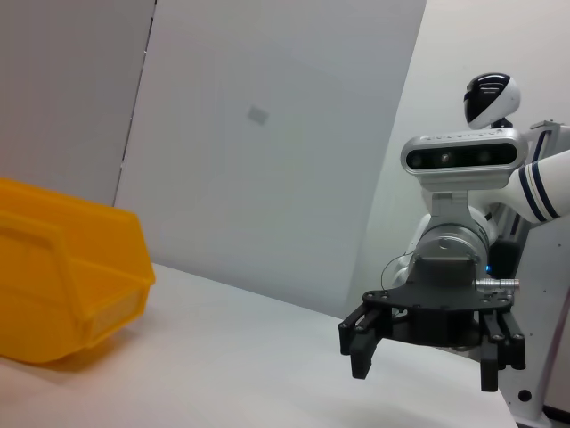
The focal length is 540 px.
Kindly provide the distance between the spot at pixel x=111, y=339 and the yellow bin near x=61, y=268. [centimeters] approx 14.0 centimetres
Camera distance of the yellow bin near x=61, y=268, in centimeters? Roughly 41.1 centimetres.
the depth at the spot at pixel x=101, y=31, in centimeters? It's about 72.3 centimetres away.
what is distance of the spot at pixel x=192, y=303 to the camera
[centimeters] Looks like 69.0 centimetres.
Estimate the distance from the camera to the spot at pixel x=61, y=160. [centimeters] Depth: 71.8 centimetres.
What is the depth value of the spot at pixel x=74, y=289, in centimeters? The camera is 41.1 centimetres from the spot at pixel x=74, y=289.
which one closer to camera, the spot at pixel x=435, y=72 or the spot at pixel x=111, y=339? It looks like the spot at pixel x=111, y=339 is nearer.
The spot at pixel x=360, y=83 is how far from the camera, in centimeters? Looks like 80.2 centimetres.
